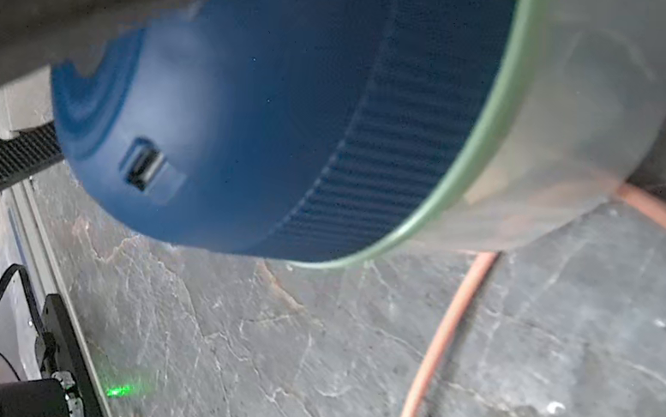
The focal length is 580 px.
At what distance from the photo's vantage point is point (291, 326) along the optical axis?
0.235 metres

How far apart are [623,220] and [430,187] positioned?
7.2cm

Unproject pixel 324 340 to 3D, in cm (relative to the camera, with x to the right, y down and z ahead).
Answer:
(-0.5, 4.6, 22.1)

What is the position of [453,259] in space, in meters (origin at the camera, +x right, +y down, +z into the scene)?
(0.032, 0.015, 0.186)

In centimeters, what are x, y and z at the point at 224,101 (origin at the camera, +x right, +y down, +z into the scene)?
(-1.6, -1.4, 8.3)

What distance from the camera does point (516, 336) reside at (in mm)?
172

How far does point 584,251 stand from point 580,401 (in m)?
0.034

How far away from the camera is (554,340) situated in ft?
0.546

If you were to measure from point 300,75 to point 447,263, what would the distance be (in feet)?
0.376

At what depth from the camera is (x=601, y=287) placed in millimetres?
160

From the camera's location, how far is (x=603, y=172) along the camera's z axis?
0.145m

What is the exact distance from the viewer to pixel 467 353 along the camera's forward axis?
0.181 metres

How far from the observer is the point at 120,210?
9.7 cm

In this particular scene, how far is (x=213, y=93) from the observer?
8.3cm

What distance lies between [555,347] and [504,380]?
0.63 inches

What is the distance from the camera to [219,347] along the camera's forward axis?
270 millimetres
